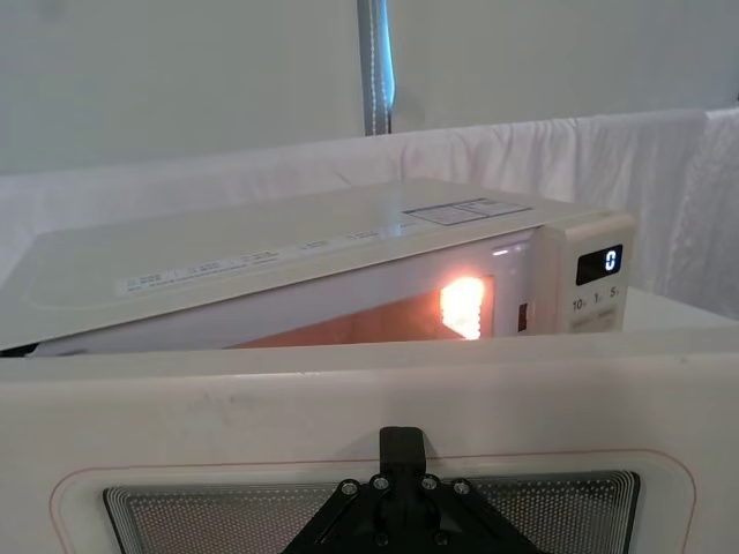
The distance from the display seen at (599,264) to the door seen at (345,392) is 26.2 cm.
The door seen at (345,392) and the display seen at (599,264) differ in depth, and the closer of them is the door.
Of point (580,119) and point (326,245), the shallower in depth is point (326,245).
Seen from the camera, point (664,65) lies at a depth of 117.2 cm.
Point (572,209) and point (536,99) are 76.4 cm apart.
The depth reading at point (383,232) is 34.4 cm.
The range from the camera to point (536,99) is 102.7 cm.
